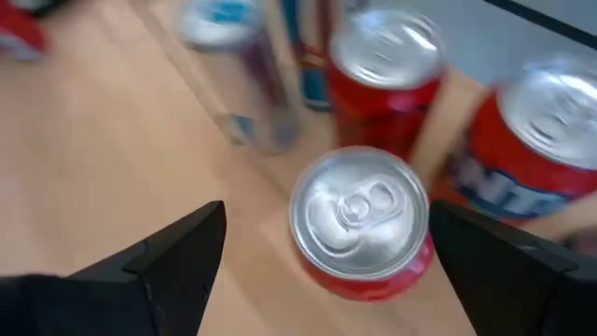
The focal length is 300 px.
How far to the left or right of where the gripper is pointing is the red can @ (520, 171), in mm? A rough figure will do. Use a full sentence.
Seen from the wrist camera, the red can @ (520, 171) is offset from the fingertips by 83 mm to the right.
Forward gap along the approach axis between gripper tips and the red can @ (520, 171), in mm? A rough figure will do. Use a full sentence.
The axial distance from the jaws to the red can @ (520, 171) is 23 mm.
